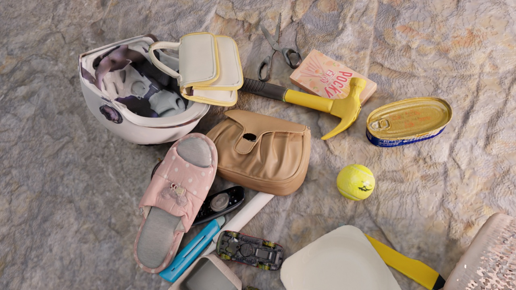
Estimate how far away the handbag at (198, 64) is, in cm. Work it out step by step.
Opposite edges: (150, 58), (239, 58)
True span parallel to the image plane ≈ 17.6 cm
Span in the image = 239 - 150 = 89 px
Focal length ≈ 370 px
Distance = focal length * true span / span in the image = 370 * 17.6 / 89 = 73.2 cm
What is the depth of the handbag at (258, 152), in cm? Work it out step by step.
Opposite edges: (206, 135), (309, 159)
True span parallel to the image plane ≈ 19.8 cm
Span in the image = sqrt((309 - 206)^2 + (159 - 135)^2) = 106 px
Distance = focal length * true span / span in the image = 370 * 19.8 / 106 = 69.1 cm
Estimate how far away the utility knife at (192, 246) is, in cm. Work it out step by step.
Opposite edges: (225, 217), (165, 279)
True span parallel to the image plane ≈ 16.2 cm
Span in the image = sqrt((225 - 165)^2 + (279 - 217)^2) = 86 px
Distance = focal length * true span / span in the image = 370 * 16.2 / 86 = 69.7 cm
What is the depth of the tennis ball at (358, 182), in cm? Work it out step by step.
Opposite edges: (336, 182), (375, 182)
True span parallel to the image plane ≈ 6.9 cm
Span in the image = 375 - 336 = 39 px
Distance = focal length * true span / span in the image = 370 * 6.9 / 39 = 65.5 cm
